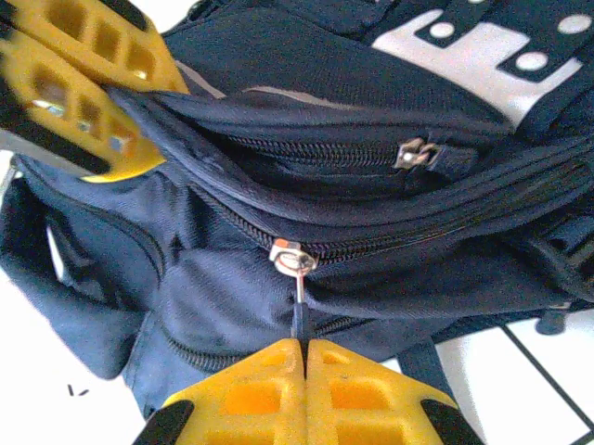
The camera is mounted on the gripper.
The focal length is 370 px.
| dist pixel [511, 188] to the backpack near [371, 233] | 6.6 cm |
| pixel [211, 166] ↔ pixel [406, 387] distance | 6.8 cm |
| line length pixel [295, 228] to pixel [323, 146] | 2.4 cm |
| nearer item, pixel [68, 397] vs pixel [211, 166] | pixel [211, 166] |
